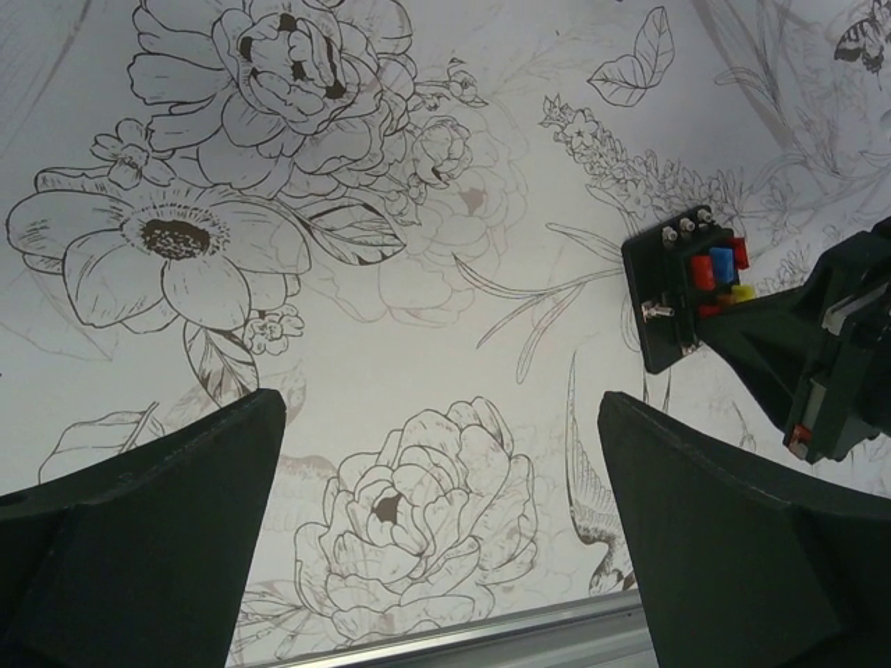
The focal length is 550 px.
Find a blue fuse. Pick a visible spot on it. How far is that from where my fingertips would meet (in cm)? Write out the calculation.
Where the fingertips would meet: pixel (423, 401), depth ≈ 15.0 cm
Blue fuse: pixel (721, 256), depth ≈ 30.0 cm
Forward = object depth - fingertip depth = 30.0 - 15.0 = 15.0 cm
Right of the fingertips ≈ 15.9 cm
Down from the fingertips ≈ -6.2 cm
Total distance = sqrt(forward^2 + right^2 + down^2) = sqrt(15.0^2 + 15.9^2 + (-6.2)^2) = 22.7 cm
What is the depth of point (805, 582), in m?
0.066
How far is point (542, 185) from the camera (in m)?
0.274
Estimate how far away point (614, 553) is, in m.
0.349
